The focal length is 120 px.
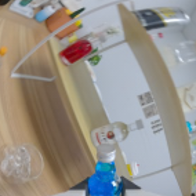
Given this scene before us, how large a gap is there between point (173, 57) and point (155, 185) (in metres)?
2.64

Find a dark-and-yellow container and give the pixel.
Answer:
(162, 17)

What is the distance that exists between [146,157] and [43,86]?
2.13 meters

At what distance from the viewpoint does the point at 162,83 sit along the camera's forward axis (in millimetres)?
196

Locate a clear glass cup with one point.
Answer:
(18, 162)

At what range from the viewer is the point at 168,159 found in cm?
173.3

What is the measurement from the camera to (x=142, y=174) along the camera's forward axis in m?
1.87

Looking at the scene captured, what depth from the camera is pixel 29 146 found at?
0.595 feet

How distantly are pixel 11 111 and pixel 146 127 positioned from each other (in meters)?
2.00

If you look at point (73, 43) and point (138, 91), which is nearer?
point (73, 43)

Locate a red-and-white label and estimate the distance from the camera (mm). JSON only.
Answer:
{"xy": [111, 133], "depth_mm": 203}

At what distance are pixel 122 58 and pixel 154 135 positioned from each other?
145.5 centimetres

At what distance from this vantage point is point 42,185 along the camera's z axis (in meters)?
0.21

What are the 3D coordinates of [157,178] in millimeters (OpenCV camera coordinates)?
(1203, 1543, 1767)

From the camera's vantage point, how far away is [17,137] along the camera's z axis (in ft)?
0.73

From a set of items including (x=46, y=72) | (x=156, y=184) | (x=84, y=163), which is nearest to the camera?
(x=84, y=163)

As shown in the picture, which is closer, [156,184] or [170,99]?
[170,99]

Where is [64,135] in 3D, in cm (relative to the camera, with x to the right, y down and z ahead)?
(-12.0, 12.9, 39.5)

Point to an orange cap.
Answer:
(3,51)

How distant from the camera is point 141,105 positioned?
1.92 meters

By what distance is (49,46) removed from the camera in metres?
0.23
